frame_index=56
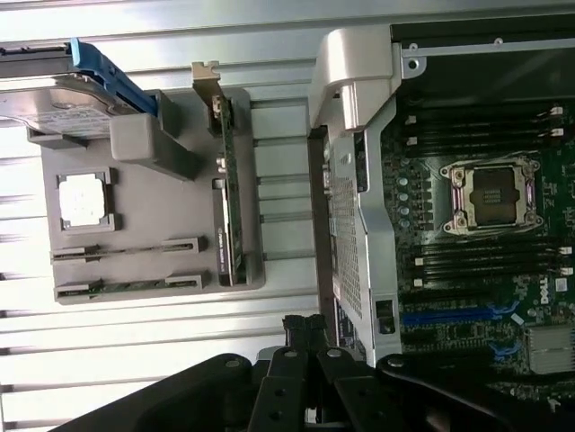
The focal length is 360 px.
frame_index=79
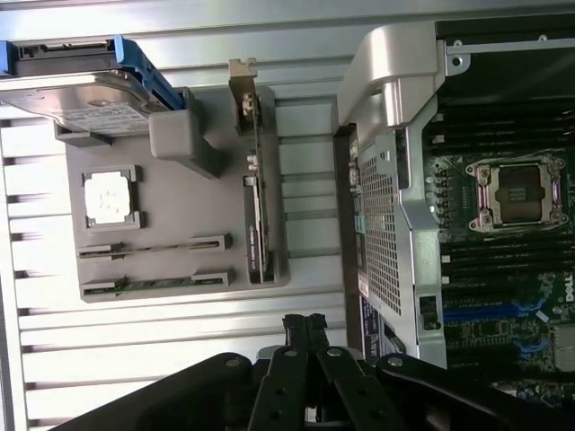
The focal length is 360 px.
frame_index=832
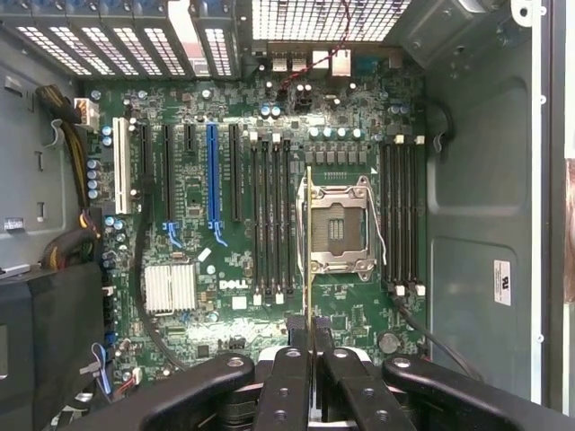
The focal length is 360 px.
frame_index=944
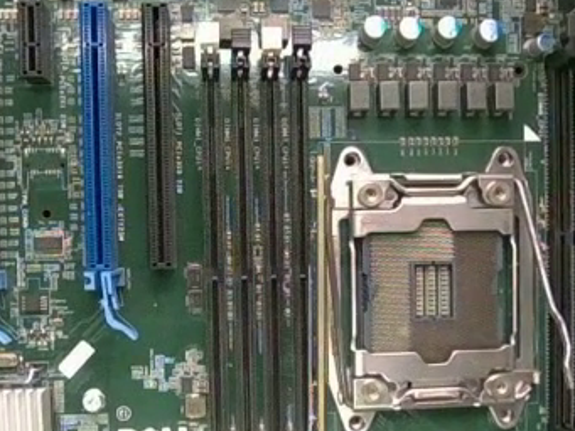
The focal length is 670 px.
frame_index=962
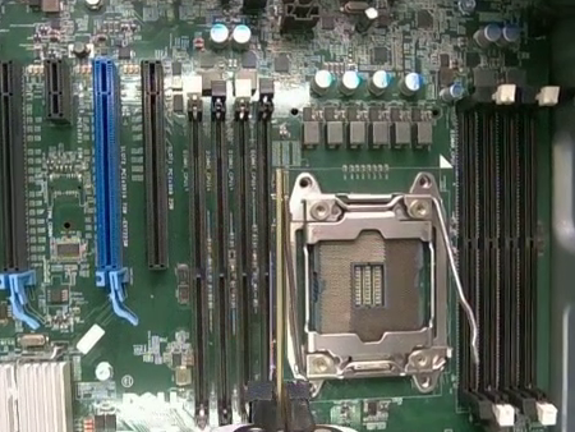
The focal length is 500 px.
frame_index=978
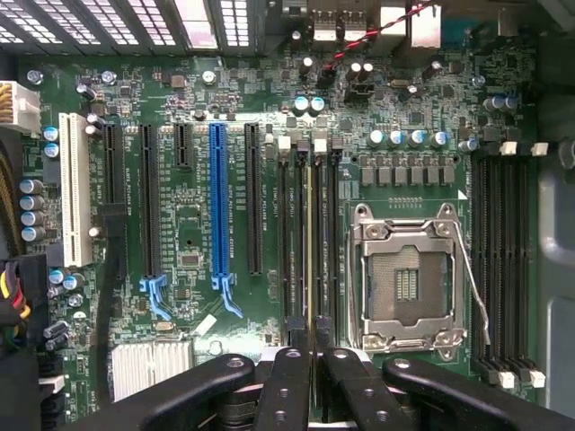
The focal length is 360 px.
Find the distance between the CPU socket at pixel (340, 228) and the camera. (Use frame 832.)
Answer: 34.2 centimetres
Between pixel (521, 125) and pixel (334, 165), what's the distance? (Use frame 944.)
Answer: 7.1 centimetres
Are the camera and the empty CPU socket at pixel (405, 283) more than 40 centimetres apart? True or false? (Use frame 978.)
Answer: False
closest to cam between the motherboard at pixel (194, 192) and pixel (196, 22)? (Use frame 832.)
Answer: Pixel (196, 22)
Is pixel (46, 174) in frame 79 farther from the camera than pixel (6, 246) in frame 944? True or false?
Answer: True
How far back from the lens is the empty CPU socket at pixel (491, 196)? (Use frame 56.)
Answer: 35.2 centimetres
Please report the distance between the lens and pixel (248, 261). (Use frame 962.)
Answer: 22.5 centimetres
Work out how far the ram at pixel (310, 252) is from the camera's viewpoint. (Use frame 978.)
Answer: 21.3 centimetres
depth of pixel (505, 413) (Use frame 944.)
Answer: 24.2 centimetres
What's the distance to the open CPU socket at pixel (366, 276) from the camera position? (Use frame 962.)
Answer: 23.4 centimetres
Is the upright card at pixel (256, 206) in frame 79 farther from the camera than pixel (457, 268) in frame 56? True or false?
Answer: False
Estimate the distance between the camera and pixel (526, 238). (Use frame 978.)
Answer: 22.7 centimetres
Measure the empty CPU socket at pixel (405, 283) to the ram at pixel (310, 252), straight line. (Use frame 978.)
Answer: 6.6 centimetres
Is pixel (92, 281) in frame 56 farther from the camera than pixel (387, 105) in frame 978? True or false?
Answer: True
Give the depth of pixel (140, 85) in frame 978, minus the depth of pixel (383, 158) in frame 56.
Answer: -14.2 centimetres
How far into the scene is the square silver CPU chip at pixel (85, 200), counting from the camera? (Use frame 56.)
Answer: 34.6 centimetres
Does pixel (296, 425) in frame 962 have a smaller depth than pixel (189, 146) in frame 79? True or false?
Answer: True
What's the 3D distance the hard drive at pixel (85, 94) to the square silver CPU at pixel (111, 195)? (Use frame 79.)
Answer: 13.1 centimetres
